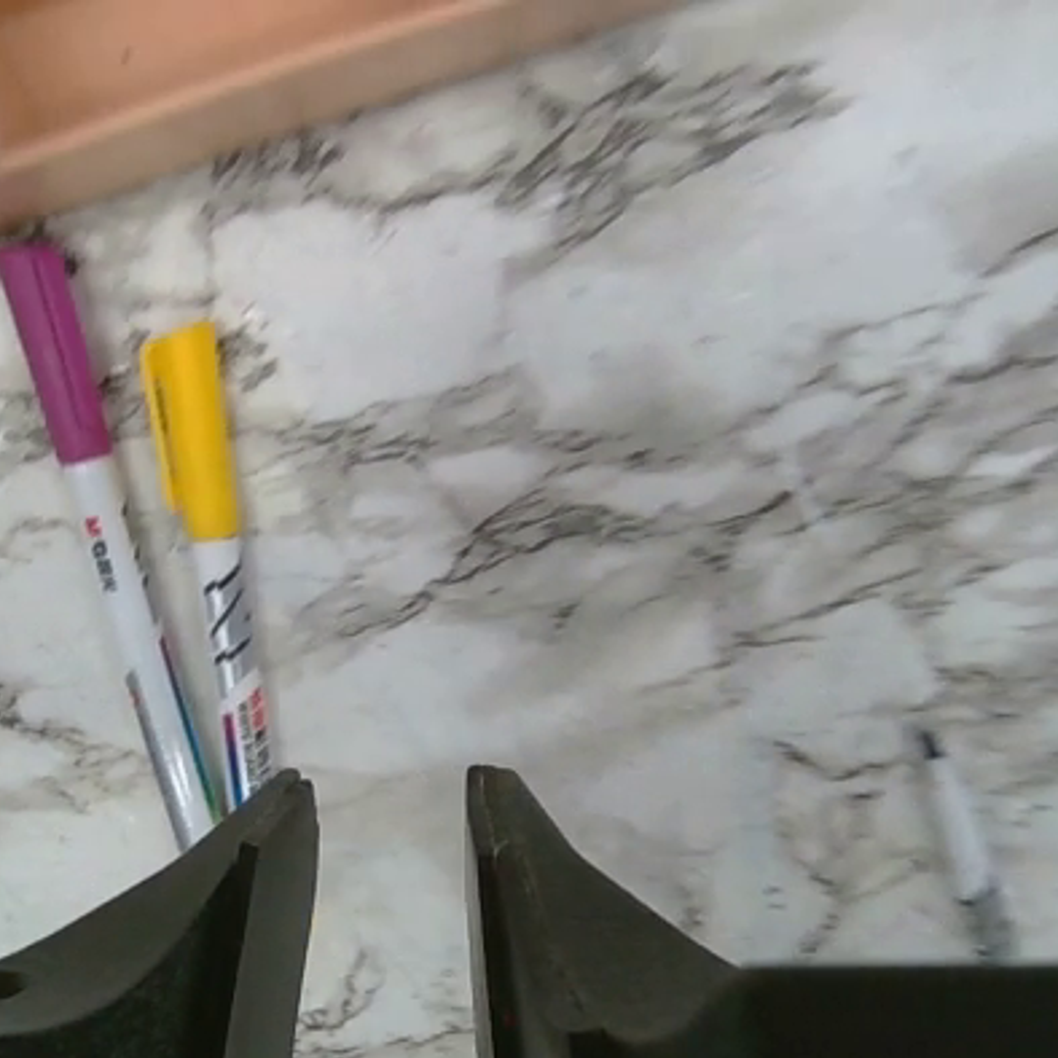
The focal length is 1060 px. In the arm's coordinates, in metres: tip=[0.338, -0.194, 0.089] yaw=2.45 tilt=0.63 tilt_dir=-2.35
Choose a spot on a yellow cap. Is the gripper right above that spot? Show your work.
Yellow cap: pixel (175, 363)
Going straight down, the gripper lands at: (380, 653)
Offset right in the image ≈ -0.038 m
Offset up in the image ≈ 0.061 m
Image right, in the arm's axes = (cos(yaw), sin(yaw)) = (cos(2.45), sin(2.45)) = (-0.770, 0.638)
Image up, in the arm's axes = (-sin(yaw), cos(yaw)) = (-0.638, -0.770)
Move = offset right · image right + offset up · image up = -0.038 · (-0.770, 0.638) + 0.061 · (-0.638, -0.770) = (-0.010, -0.071) m
New position = tip + move = (0.338, -0.194) + (-0.010, -0.071) = (0.328, -0.265) m
Length of the move = √((-0.010)² + (-0.071)²) = 0.072 m
Lined up (within 0.02 m)? 0.072 ≥ 0.02, so no
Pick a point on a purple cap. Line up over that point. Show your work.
Purple cap: pixel (33, 269)
Going straight down, the gripper lands at: (380, 653)
Offset right in the image ≈ -0.062 m
Offset up in the image ≈ 0.077 m
Image right, in the arm's axes = (cos(yaw), sin(yaw)) = (cos(2.45), sin(2.45)) = (-0.770, 0.638)
Image up, in the arm's axes = (-sin(yaw), cos(yaw)) = (-0.638, -0.770)
Move = offset right · image right + offset up · image up = -0.062 · (-0.770, 0.638) + 0.077 · (-0.638, -0.770) = (-0.001, -0.099) m
New position = tip + move = (0.338, -0.194) + (-0.001, -0.099) = (0.337, -0.293) m
Length of the move = √((-0.001)² + (-0.099)²) = 0.099 m
Lined up already (within 0.02 m)? 0.099 ≥ 0.02, so no
